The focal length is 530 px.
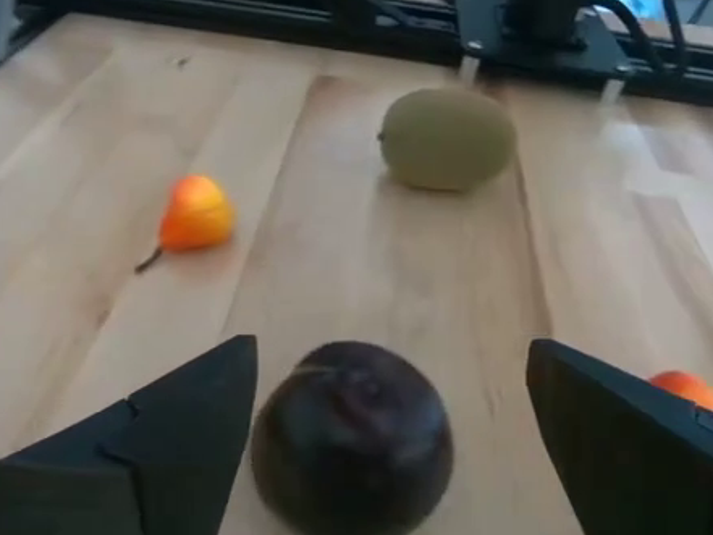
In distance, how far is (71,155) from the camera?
27.7cm

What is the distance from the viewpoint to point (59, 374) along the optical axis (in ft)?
0.62

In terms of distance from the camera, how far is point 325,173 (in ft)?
0.95

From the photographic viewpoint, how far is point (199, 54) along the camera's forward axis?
374 millimetres

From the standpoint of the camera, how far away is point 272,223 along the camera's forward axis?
0.26 metres

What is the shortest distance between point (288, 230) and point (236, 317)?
0.06 meters

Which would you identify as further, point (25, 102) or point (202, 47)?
point (202, 47)

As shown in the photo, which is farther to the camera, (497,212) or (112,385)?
(497,212)

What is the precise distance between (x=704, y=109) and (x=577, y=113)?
11.4cm

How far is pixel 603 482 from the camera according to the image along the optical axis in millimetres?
80

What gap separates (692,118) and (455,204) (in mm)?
236

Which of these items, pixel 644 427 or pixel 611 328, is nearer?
pixel 644 427

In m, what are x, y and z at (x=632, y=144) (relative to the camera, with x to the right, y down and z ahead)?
(0.185, -0.082, 0.349)

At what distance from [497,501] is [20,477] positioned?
16.3 centimetres

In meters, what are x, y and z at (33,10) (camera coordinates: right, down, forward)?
(-0.228, -0.181, 0.365)

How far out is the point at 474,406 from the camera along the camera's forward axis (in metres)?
0.20

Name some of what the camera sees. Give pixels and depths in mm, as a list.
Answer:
- dark purple ball (354, 425): 129 mm

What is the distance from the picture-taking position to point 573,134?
0.35 meters
